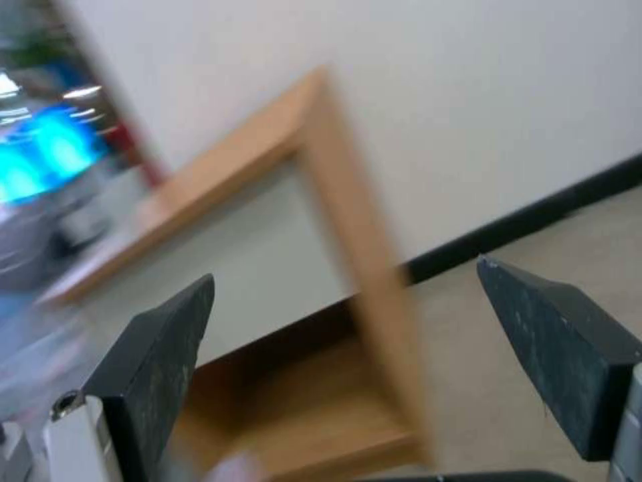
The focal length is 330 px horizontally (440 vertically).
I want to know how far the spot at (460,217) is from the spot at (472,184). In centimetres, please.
6 centimetres.
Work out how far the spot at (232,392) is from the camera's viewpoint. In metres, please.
0.70 metres.
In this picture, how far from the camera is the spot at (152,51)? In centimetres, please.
65 centimetres.
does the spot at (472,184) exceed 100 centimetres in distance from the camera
No.
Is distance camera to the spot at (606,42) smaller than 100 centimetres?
Yes.
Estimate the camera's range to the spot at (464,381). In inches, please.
24 inches.
